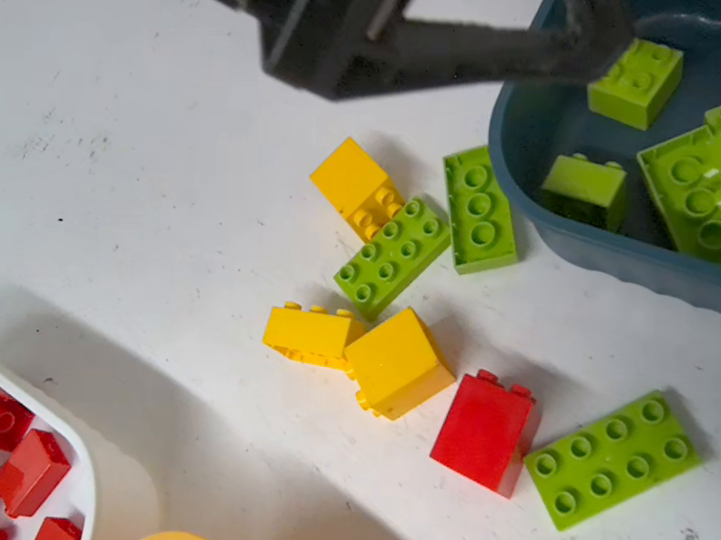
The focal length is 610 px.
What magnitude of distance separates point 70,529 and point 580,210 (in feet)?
1.053

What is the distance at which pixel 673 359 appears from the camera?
26.8 centimetres

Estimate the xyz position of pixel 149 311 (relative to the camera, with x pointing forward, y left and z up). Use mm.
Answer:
(399, 138, -27)

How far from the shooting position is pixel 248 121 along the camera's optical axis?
428mm

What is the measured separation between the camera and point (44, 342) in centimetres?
42.9

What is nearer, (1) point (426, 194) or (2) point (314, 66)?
(2) point (314, 66)

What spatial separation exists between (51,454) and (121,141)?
22.5cm

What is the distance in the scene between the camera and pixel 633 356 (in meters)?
0.275

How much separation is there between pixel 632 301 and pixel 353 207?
5.64 inches

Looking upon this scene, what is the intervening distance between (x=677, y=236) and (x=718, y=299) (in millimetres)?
40

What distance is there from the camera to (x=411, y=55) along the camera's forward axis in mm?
139

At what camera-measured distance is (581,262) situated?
0.918 ft

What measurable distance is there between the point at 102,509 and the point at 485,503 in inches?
7.04

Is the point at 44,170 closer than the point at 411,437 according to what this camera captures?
No

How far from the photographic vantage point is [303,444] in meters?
0.321

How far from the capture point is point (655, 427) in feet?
0.824

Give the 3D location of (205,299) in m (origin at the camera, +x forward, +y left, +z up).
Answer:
(0.384, 0.097, -0.018)

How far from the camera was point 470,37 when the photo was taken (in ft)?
0.485

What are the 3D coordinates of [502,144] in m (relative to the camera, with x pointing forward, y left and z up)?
(0.267, -0.061, 0.049)

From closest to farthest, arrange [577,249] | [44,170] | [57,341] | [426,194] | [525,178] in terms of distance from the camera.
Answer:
[577,249]
[525,178]
[426,194]
[57,341]
[44,170]

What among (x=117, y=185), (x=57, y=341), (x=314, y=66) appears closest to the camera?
(x=314, y=66)

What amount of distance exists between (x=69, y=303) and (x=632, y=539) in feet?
1.234

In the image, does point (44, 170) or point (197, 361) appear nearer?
point (197, 361)
